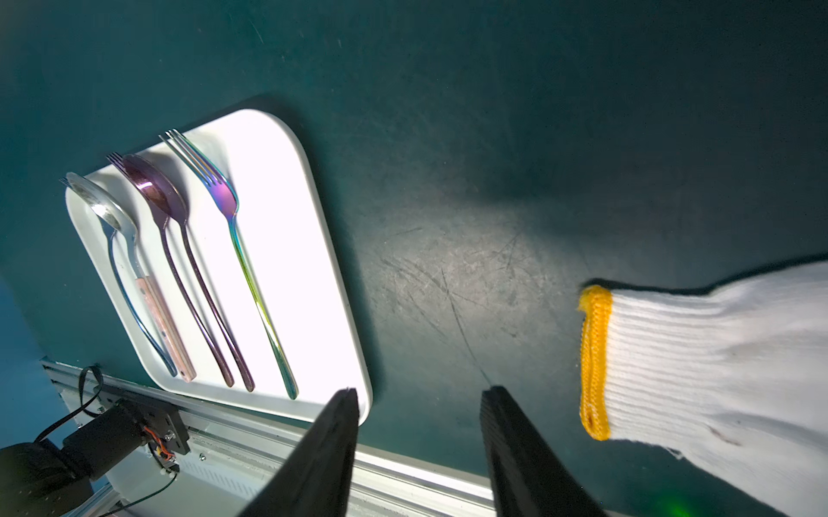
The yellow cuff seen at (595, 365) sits 14.3 centimeters from the camera.
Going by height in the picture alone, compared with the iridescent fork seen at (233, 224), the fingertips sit lower.
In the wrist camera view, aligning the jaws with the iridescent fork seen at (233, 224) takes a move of 14.0 centimeters left and 0.8 centimeters up.
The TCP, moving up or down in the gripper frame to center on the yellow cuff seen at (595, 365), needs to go 2.3 centimeters down.
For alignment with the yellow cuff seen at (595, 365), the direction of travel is right.
